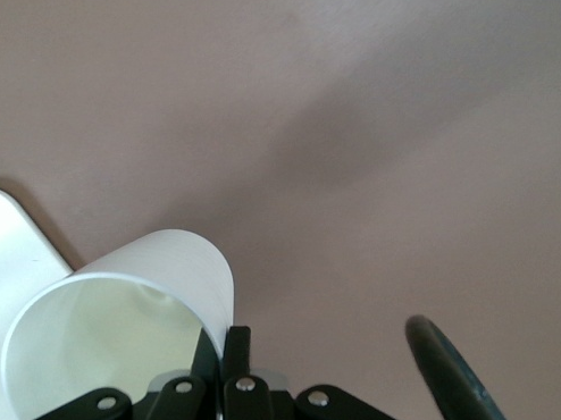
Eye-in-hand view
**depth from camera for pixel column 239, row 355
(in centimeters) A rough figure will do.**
Pixel column 239, row 355 sits about 14 cm away.

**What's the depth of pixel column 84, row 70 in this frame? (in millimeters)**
It's about 307 mm away.

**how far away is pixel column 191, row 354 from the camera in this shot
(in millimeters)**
That's 197 mm.

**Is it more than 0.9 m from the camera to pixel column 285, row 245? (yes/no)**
No

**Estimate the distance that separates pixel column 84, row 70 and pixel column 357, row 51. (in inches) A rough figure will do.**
Around 8 in.

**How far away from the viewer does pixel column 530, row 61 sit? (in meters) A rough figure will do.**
I'd say 0.30 m.

